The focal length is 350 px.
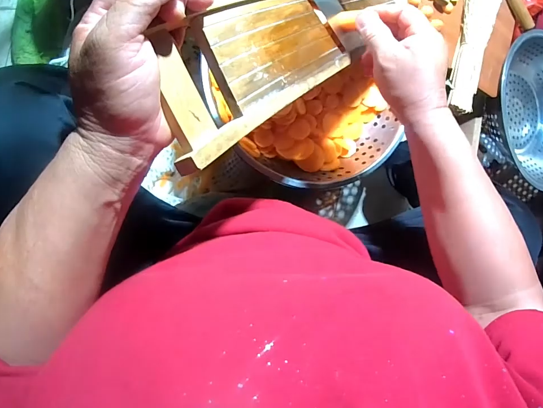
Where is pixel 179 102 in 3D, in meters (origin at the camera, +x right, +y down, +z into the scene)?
(-0.057, -0.060, 0.198)

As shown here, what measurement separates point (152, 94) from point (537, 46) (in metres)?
0.840

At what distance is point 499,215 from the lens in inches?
10.06

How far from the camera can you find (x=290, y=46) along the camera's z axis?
260 millimetres

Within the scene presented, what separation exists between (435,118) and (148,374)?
28.6 cm

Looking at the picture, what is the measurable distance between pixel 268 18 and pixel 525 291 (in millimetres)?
319

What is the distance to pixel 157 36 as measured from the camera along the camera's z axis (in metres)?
0.190

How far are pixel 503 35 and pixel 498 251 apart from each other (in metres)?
0.524

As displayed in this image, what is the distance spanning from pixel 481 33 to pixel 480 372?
53.7 centimetres

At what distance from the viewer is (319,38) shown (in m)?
0.294

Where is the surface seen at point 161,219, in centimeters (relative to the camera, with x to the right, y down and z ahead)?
(-10.3, 1.4, 31.5)

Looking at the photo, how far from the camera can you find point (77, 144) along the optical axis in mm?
173

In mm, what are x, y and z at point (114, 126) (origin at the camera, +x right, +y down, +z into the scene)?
(-84, -40, 168)

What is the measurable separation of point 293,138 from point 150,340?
38.5 cm

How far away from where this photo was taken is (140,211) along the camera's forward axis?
11.92 inches

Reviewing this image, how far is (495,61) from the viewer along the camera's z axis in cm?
52.6

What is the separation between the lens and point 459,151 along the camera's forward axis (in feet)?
0.865

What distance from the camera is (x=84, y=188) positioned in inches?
6.94
